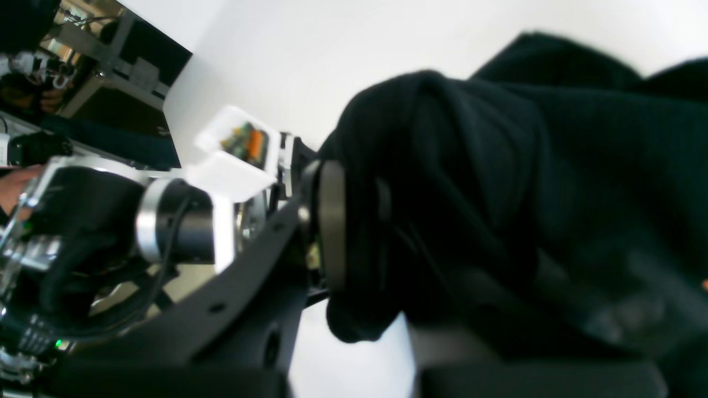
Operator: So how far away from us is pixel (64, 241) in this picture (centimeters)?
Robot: The camera is 16.9 cm from pixel (64, 241).
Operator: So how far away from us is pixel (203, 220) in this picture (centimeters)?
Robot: The camera is 19.0 cm from pixel (203, 220).
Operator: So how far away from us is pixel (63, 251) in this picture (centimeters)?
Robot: The camera is 16.7 cm from pixel (63, 251).
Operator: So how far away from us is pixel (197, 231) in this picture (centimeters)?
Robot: The camera is 18.9 cm from pixel (197, 231).
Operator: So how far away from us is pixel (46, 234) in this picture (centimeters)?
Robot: The camera is 16.8 cm from pixel (46, 234).
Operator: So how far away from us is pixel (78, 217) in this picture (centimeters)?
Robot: The camera is 17.5 cm from pixel (78, 217).
